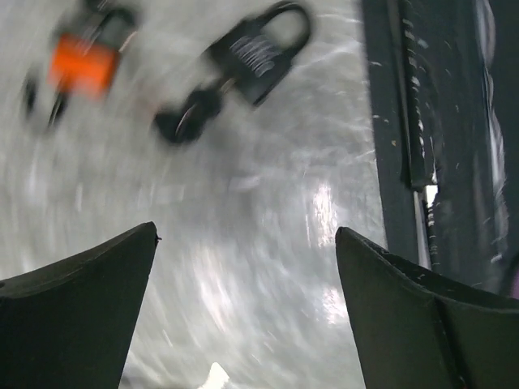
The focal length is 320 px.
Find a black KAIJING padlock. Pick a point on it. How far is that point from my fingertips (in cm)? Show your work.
Where the fingertips would meet: at (245, 234), depth ≈ 14.9 cm
Black KAIJING padlock: at (249, 58), depth ≈ 23.5 cm
Forward = object depth - fingertip depth = 23.5 - 14.9 = 8.6 cm
Right of the fingertips ≈ -0.1 cm
Down from the fingertips ≈ -12.0 cm
Straight-line distance = √(forward² + right² + down²) = √(8.6² + (-0.1)² + (-12.0)²) = 14.8 cm
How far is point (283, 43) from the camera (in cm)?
26.3
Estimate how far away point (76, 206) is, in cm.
26.3
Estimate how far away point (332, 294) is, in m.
0.28
